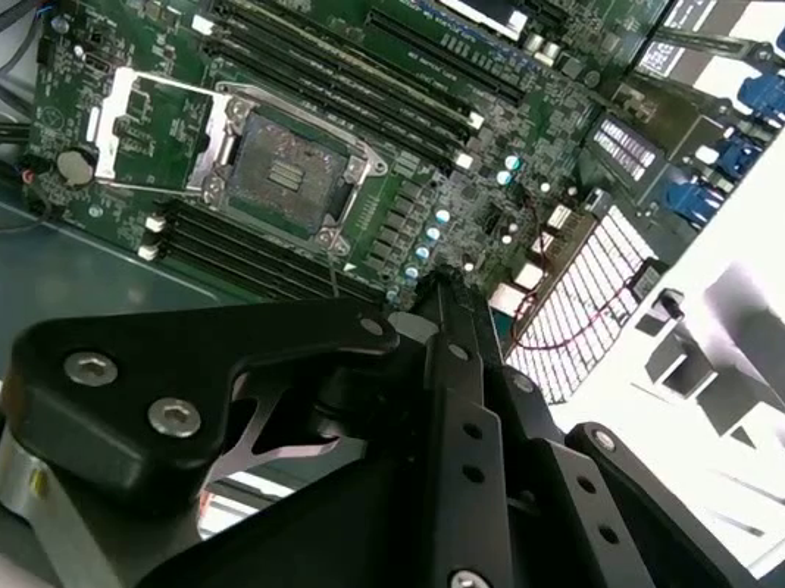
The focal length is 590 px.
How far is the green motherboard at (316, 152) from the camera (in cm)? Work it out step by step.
True size ≈ 31.9 cm
Opposite edges: (31, 152), (578, 152)
Apparent size = 578 − 31 = 547 px
Depth = focal length × true size ÷ apparent size = 590 × 31.9 ÷ 547 = 34.4 cm
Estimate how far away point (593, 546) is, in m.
0.08
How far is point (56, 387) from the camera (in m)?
0.07
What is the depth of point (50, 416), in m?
0.07
